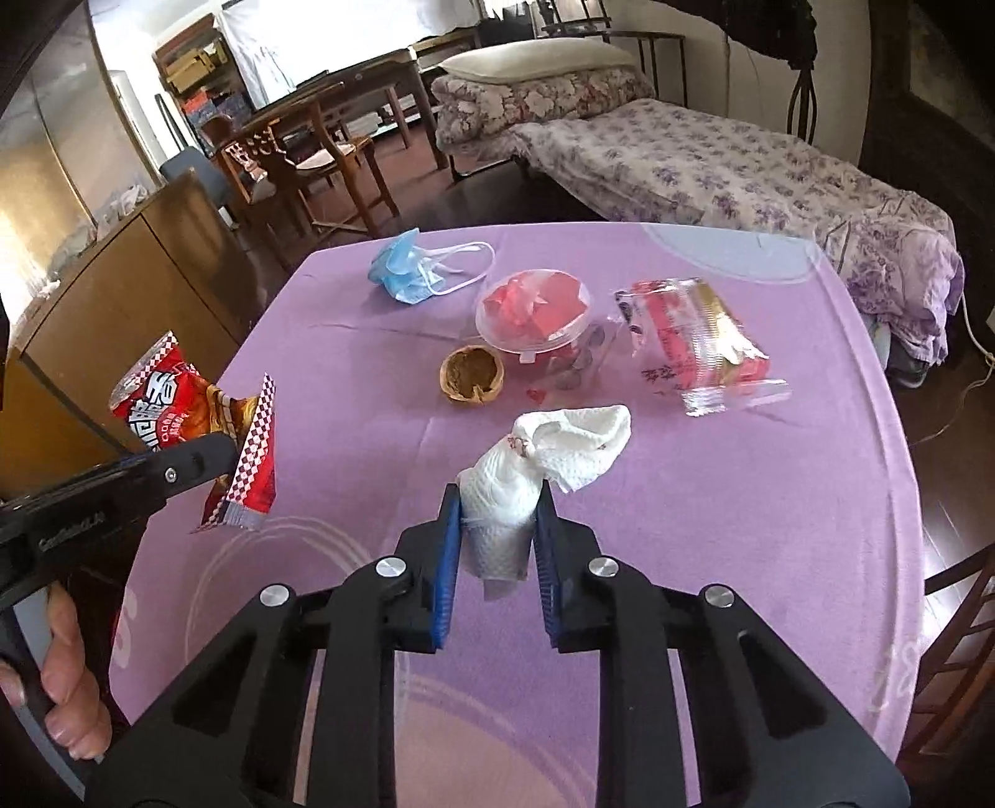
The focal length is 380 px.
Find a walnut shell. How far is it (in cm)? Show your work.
Pixel: (471, 375)
Opposite edges: (439, 374), (504, 374)
Apparent span = 504 − 439 = 65 px
Actual span ≈ 3.2 cm
Depth = focal length × actual span ÷ apparent span = 380 × 3.2 ÷ 65 = 18.7 cm
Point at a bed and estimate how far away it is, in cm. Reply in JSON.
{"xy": [714, 167], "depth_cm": 58.0}
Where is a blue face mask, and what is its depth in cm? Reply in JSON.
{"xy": [411, 268], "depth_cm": 22.0}
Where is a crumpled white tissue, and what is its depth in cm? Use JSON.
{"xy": [536, 454], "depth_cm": 12.0}
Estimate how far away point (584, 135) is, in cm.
83.3
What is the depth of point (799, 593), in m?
0.10
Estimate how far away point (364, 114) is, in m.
2.32
